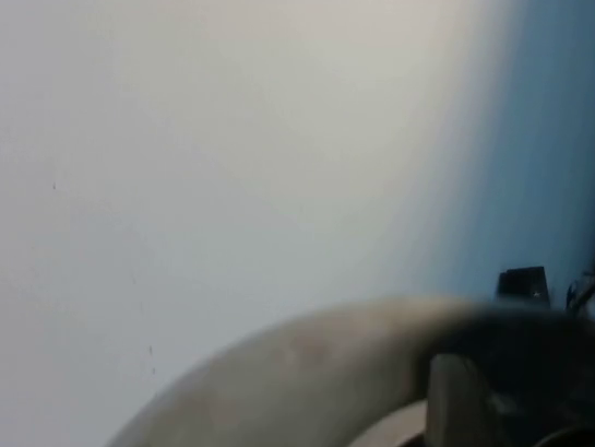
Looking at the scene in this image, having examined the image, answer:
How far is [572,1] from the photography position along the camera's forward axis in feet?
2.854

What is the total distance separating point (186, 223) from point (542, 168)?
0.622 meters

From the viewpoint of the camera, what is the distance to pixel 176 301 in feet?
1.563

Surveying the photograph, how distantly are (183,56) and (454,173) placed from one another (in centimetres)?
39.8

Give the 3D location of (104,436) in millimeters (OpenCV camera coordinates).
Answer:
(-132, 146, 452)

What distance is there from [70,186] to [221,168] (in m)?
0.117

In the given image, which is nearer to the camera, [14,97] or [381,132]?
[14,97]

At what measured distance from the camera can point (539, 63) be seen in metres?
0.838

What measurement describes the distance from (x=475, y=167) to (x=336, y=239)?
0.850ft

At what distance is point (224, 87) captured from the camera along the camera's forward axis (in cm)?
46.0

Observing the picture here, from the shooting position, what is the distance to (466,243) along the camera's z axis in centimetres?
79.5

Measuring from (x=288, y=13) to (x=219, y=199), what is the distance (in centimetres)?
14.7

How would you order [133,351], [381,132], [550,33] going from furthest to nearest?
[550,33], [381,132], [133,351]

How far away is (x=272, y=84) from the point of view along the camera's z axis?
1.624 ft

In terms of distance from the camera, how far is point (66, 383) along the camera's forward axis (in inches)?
16.79

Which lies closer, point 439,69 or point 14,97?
point 14,97

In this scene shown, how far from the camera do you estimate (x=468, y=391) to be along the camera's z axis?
0.311 feet

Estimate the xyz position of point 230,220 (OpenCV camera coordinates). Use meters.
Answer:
(-0.050, -0.002, 0.491)

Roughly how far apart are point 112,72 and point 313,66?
0.184 metres

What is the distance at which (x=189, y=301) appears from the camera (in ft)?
1.590

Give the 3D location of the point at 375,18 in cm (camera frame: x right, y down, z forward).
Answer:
(6.6, -17.5, 56.8)

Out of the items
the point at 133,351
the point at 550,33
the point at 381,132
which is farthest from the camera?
the point at 550,33

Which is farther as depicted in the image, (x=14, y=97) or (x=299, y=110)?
(x=299, y=110)
